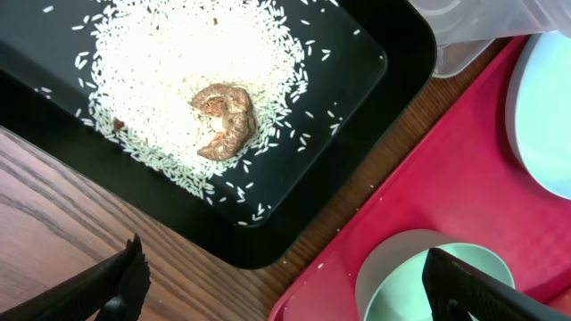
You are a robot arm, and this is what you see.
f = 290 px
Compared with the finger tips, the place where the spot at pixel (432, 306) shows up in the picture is lower.
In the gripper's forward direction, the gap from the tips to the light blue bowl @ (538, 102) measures 156 mm.
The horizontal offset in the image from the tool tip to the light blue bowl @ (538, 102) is 202 mm to the right.
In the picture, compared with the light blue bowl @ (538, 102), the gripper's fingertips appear lower.
